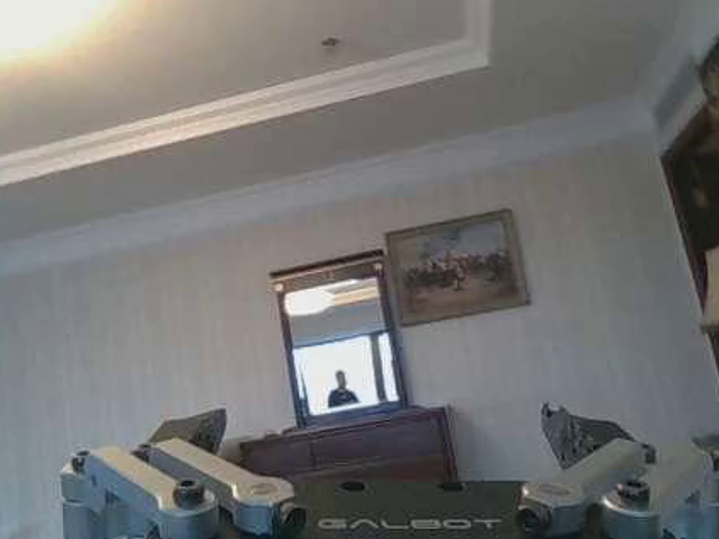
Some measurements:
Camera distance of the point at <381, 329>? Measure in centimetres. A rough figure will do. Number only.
417
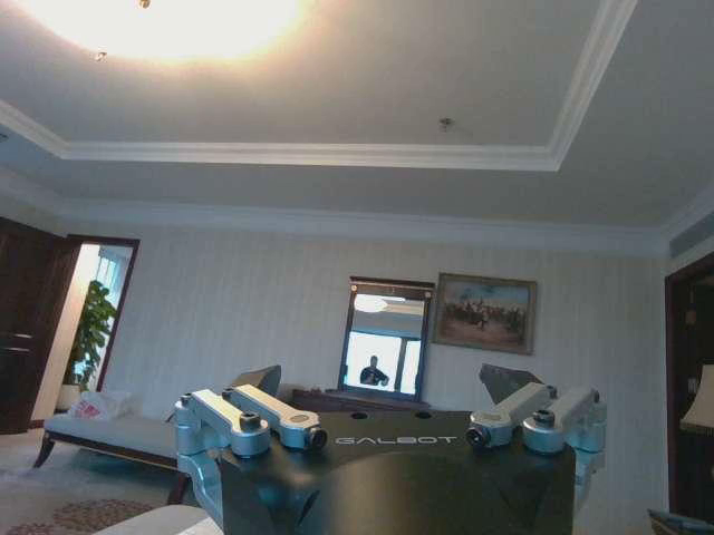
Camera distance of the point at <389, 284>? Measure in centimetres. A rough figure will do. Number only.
384
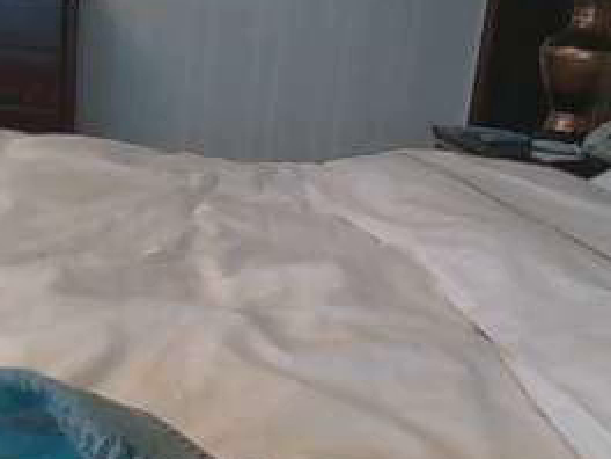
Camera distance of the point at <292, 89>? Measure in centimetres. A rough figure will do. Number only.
366
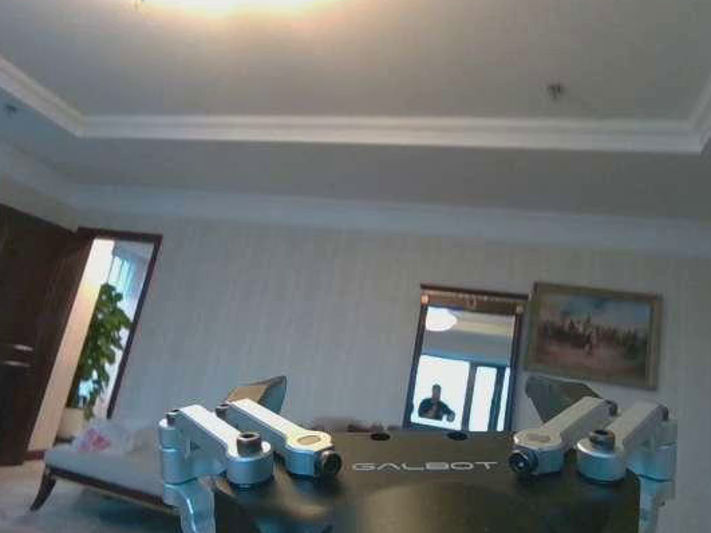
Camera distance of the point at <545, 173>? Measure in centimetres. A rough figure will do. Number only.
312
